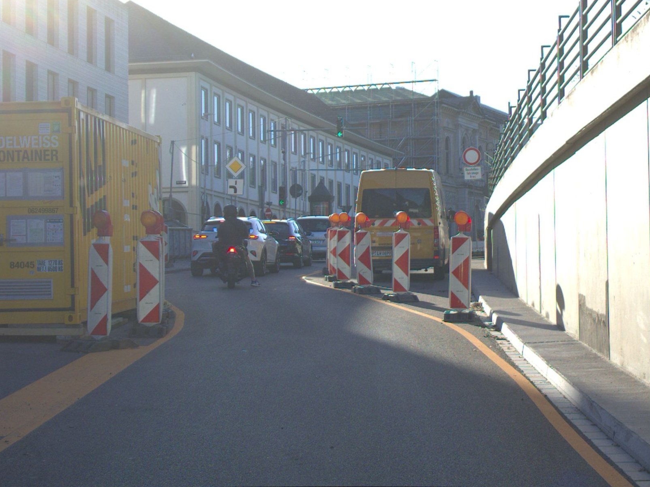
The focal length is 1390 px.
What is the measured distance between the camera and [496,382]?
41.8 ft

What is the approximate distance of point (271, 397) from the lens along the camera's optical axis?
457 inches

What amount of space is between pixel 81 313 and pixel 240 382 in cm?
376

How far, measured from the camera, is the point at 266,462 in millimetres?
8650

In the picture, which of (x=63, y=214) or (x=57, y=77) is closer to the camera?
(x=63, y=214)

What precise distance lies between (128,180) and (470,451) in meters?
10.3

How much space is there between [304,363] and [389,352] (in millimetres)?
1588

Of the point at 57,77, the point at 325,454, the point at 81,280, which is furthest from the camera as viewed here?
the point at 57,77

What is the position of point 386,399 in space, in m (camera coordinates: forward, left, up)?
(11.64, -0.52, -1.30)

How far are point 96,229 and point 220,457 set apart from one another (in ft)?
26.7

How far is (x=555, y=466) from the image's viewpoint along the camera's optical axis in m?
8.57

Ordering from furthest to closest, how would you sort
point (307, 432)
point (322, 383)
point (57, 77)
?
1. point (57, 77)
2. point (322, 383)
3. point (307, 432)

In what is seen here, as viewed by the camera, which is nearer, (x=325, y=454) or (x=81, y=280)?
(x=325, y=454)

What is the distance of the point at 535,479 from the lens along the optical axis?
26.5 ft

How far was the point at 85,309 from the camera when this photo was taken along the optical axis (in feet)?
52.4

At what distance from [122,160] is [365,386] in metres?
6.76

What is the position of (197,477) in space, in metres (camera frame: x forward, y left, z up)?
(8.17, 0.75, -1.37)

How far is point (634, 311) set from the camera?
12078 millimetres

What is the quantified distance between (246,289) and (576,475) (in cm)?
1978

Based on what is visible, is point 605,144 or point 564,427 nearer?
point 564,427

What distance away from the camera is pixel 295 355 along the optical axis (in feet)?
49.1

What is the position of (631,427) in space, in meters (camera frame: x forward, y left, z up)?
(9.22, -2.03, -1.22)

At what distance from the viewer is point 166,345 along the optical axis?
15954mm
